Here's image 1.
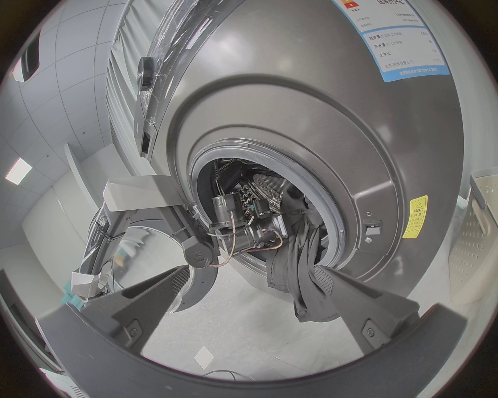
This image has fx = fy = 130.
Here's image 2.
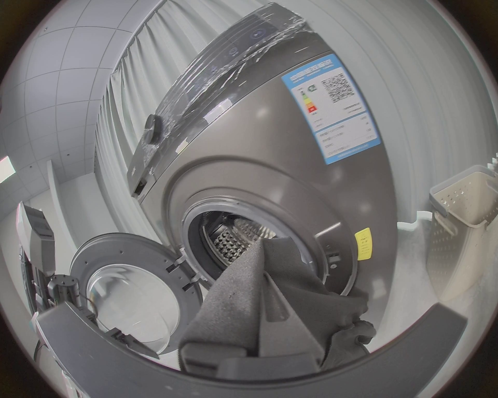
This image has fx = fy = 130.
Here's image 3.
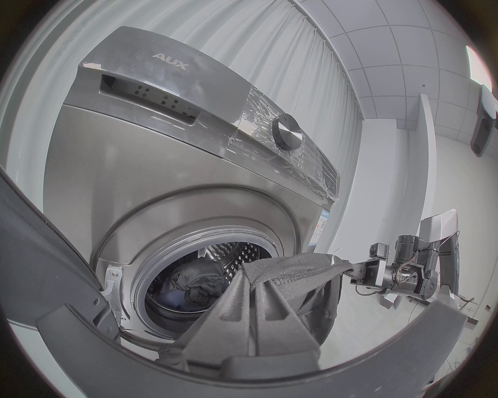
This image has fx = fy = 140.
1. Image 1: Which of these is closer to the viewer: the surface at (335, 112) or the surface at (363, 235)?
The surface at (335, 112).
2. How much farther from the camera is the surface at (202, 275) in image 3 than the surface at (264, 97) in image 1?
249 mm.
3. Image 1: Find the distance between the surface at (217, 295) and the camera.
693 mm.
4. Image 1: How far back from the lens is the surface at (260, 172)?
560 mm.
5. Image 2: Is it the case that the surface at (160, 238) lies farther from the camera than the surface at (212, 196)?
Yes.
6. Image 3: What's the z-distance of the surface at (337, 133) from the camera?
1391 mm.
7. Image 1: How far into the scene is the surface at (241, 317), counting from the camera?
504 mm.
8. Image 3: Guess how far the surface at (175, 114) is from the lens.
118 mm.
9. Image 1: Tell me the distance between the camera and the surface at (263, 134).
134 mm.
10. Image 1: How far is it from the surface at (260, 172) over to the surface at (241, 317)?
678 mm.
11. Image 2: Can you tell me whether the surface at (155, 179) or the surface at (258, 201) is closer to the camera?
The surface at (258, 201).
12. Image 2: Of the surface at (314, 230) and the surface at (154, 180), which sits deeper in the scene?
The surface at (154, 180).
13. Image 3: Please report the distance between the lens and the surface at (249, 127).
161 mm.
